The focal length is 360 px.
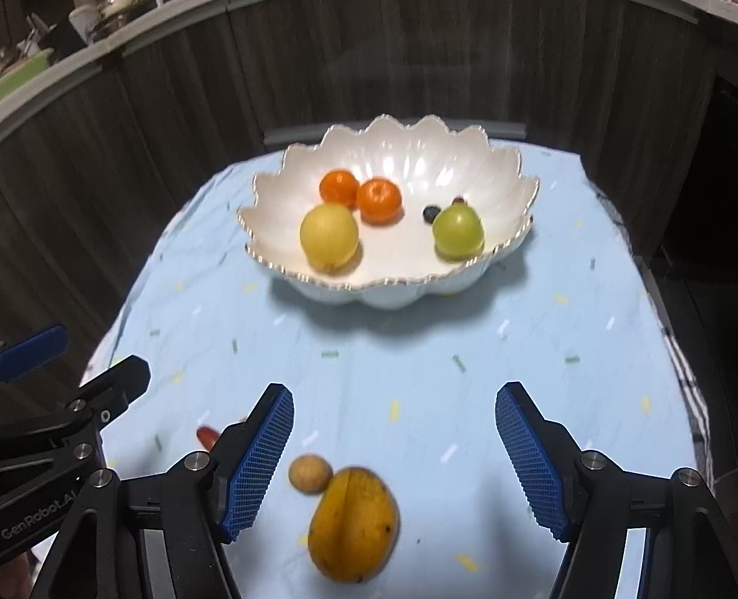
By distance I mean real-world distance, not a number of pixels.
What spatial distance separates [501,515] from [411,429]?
85mm

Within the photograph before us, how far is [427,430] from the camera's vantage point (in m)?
0.232

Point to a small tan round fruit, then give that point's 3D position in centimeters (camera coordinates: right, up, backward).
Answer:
[311,473], at (-3.7, -10.7, -20.4)

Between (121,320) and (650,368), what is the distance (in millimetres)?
503

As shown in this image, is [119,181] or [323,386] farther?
[119,181]

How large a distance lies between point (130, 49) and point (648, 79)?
1140mm

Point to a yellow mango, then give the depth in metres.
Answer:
(353, 523), 0.169 metres

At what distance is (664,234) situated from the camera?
2.118ft

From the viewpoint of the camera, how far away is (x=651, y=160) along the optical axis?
0.563m

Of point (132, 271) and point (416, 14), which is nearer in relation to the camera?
point (416, 14)

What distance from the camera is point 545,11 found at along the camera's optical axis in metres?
0.418

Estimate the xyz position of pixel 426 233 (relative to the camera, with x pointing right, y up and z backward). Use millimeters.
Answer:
(57, 66, -351)

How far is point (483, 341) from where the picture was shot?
0.269 m

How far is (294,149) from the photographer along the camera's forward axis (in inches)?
15.34

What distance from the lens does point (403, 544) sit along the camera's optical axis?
0.182 m

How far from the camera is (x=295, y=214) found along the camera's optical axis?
380mm

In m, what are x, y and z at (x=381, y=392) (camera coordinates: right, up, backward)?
(0.008, -0.067, -0.256)

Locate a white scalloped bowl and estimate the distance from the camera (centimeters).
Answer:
(499, 181), 33.7 centimeters

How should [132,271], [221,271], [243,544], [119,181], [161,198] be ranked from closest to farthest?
[243,544], [221,271], [119,181], [132,271], [161,198]

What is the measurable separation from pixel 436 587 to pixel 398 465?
0.281ft
